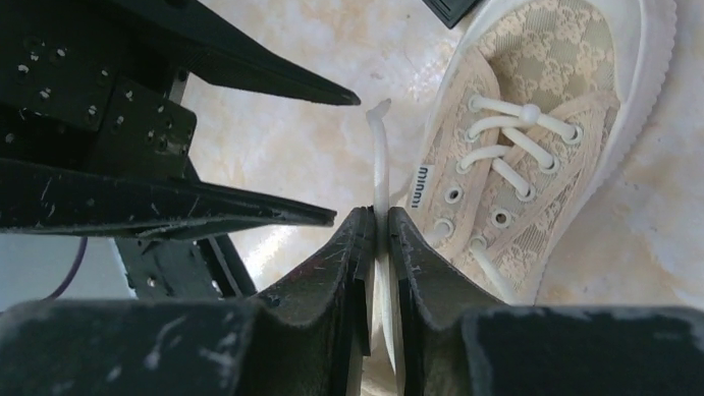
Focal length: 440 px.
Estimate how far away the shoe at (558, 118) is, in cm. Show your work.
Real size ≈ 9.2 cm
Edges: (455, 54), (621, 158)
Size in pixels = √((621 - 455)² + (158 - 54)²) = 196 px
Depth = focal length × real size / size in pixels = 440 × 9.2 / 196 = 20.7 cm
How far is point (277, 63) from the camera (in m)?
0.171
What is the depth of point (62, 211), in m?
0.132
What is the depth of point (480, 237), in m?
0.199
